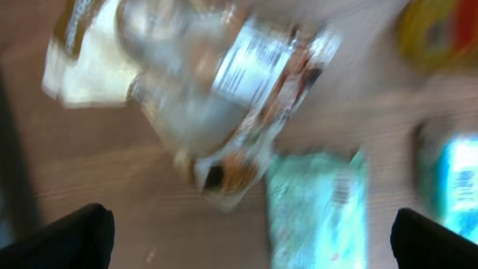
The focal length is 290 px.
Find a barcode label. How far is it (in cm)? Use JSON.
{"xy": [255, 59], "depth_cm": 20.4}
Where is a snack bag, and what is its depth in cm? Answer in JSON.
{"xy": [217, 67], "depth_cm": 21.0}
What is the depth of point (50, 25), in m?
0.266
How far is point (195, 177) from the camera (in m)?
0.223
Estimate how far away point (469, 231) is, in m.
0.189
